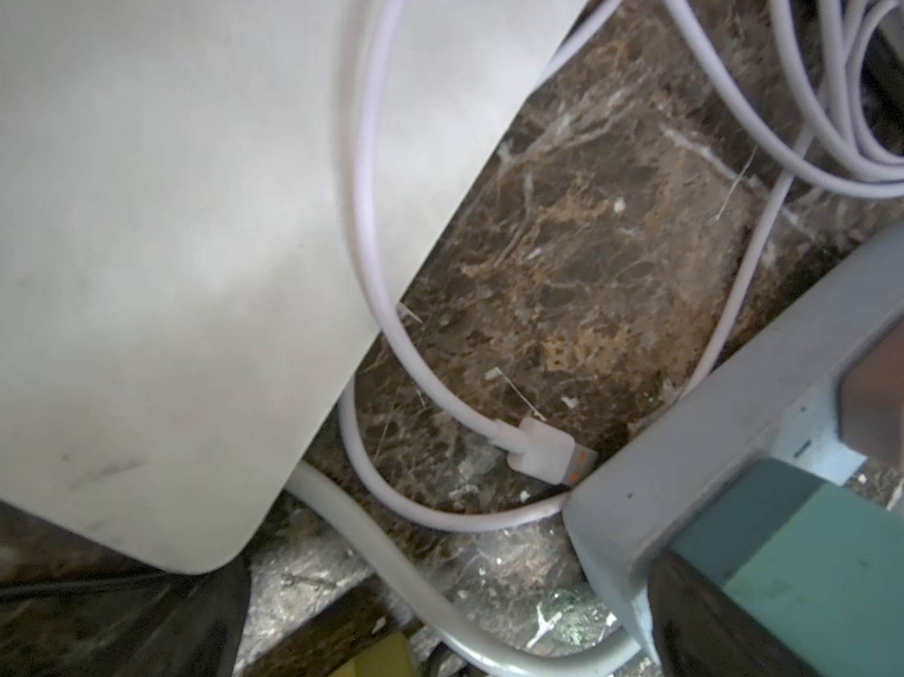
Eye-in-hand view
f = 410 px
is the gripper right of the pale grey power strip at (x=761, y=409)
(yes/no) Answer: No
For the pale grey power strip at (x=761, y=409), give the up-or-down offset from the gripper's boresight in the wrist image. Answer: Moving 2.4 centimeters up aligns it.
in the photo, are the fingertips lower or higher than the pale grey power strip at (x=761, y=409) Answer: The fingertips are lower in the photo.
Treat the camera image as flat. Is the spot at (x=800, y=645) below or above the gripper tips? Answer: In the camera image, the spot at (x=800, y=645) is below the gripper tips.
